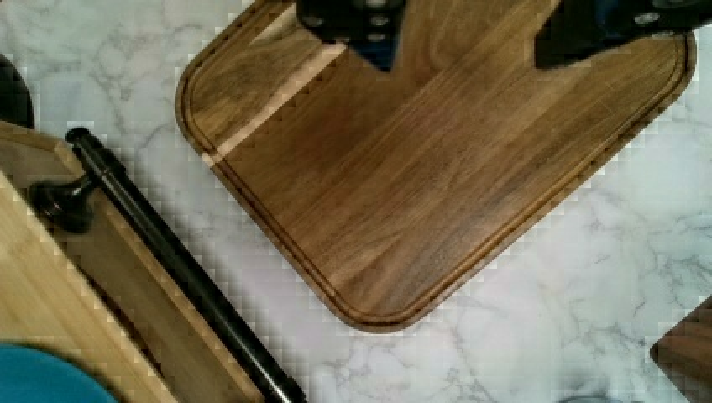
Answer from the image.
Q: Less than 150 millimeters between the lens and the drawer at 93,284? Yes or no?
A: no
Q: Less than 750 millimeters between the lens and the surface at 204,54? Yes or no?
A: yes
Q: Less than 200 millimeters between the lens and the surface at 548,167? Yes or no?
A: no
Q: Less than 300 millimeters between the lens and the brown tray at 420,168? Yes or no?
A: no
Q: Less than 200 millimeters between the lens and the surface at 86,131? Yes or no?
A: no
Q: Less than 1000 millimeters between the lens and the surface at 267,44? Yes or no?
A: yes
